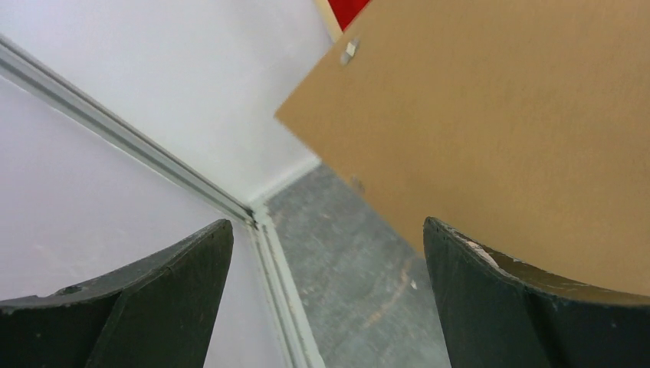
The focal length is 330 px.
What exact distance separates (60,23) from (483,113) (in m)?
0.503

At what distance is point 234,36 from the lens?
495mm

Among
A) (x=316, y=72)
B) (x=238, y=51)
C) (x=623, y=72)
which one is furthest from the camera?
(x=238, y=51)

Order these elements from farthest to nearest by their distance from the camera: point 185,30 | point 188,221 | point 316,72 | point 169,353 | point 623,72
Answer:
1. point 188,221
2. point 185,30
3. point 316,72
4. point 623,72
5. point 169,353

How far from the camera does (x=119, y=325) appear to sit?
0.228 feet

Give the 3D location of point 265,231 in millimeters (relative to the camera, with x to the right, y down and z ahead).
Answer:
(-137, 97, 699)

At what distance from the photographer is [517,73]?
0.248 metres

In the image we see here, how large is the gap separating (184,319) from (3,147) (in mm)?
387

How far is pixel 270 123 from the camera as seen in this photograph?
62.5cm

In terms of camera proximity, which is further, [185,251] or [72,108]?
[72,108]

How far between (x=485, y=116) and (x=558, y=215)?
11.1 centimetres

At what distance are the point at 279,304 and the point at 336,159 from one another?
1.201 feet

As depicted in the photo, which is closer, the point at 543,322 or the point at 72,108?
the point at 543,322

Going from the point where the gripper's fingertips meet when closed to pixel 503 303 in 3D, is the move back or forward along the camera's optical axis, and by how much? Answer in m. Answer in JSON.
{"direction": "back", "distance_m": 0.069}

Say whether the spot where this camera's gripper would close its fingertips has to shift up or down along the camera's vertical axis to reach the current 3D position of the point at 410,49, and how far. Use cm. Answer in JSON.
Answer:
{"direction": "up", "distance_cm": 12.8}

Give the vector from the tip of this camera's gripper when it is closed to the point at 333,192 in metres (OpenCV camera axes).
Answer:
(0.009, -0.005, 0.511)

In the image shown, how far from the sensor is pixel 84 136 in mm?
456

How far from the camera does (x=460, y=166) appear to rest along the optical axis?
1.002ft

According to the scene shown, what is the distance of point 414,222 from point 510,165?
119mm

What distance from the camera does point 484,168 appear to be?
0.295 metres

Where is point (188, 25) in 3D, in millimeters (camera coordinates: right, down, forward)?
(-199, -224, 462)

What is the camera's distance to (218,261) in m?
0.129

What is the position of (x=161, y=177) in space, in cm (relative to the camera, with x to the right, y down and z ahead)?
(-28.8, -1.3, 56.2)

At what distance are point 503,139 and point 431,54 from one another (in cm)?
9.4

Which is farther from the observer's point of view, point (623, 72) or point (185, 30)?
point (185, 30)

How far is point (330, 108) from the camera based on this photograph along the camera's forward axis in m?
0.327

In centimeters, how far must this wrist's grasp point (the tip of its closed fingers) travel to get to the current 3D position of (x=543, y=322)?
9.5
